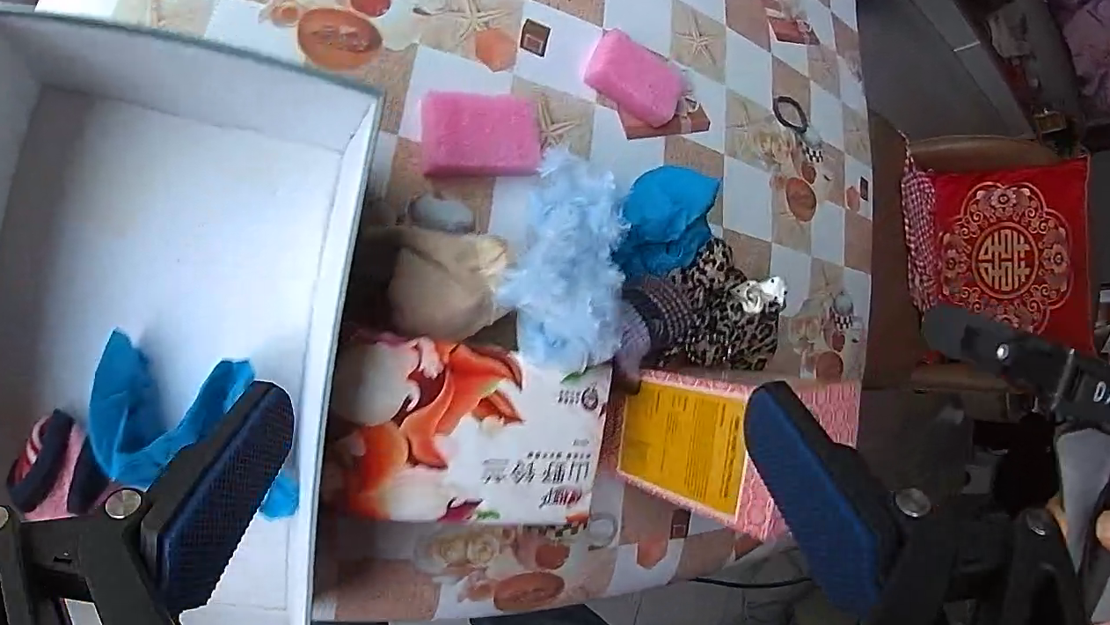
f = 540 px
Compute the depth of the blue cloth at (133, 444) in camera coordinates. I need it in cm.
19.9
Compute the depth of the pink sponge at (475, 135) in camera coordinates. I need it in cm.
30.6
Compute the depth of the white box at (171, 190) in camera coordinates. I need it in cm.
24.6
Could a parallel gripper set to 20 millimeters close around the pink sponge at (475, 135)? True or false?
false
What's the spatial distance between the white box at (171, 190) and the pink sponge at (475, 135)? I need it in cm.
17.4
